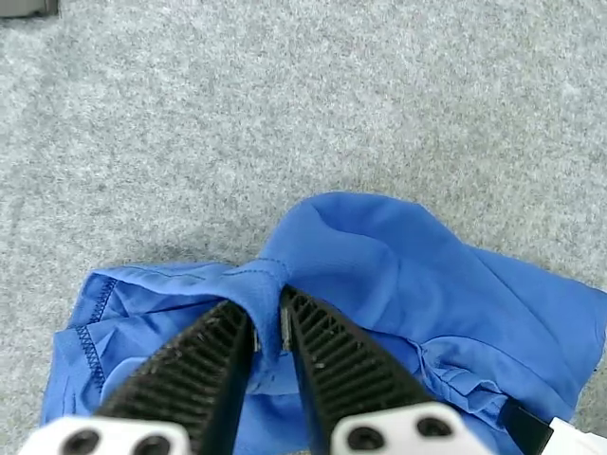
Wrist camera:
**Of the surface at 453,92 and the surface at 456,327, which is a longer way from the camera? Answer in a sentence.**
The surface at 453,92 lies farther out.

**Looking at this photo, what's the depth of the surface at 386,154 (centimeters)? Answer in a sentence.**
Its depth is about 29.5 cm.

**Tell me the distance between the camera and the surface at 178,248. Use centimeters. Tell me briefly.**
Roughly 27.5 cm from the viewpoint.

**The surface at 432,133 — depth (centimeters)? Tell me briefly.**
About 29.9 cm.

**Can you tell how far the surface at 50,276 is from the camera (centimeters)? Answer in a sentence.**
The surface at 50,276 sits about 26.3 cm away.

**What's the depth of the surface at 125,74 in this frame (centimeters)? Answer in a sentence.**
The depth is 26.9 cm.

